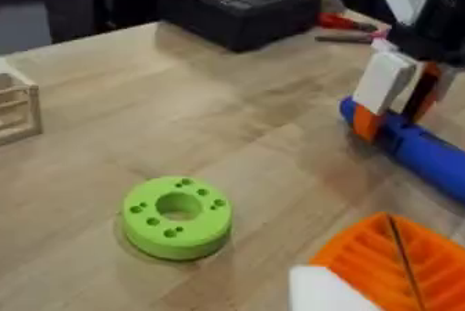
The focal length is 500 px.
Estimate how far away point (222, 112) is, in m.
0.586
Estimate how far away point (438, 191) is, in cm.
53.3
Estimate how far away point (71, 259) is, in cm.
37.2
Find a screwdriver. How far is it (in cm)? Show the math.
Pixel: (440, 163)
Edges: (433, 184), (455, 146)
Span in pixels = √((455 - 433)² + (184 - 146)²) = 44 px
Physical span ≈ 4.5 cm
Distance from the camera = focal length · physical span / span in pixels = 500 · 4.5 / 44 = 51.1 cm
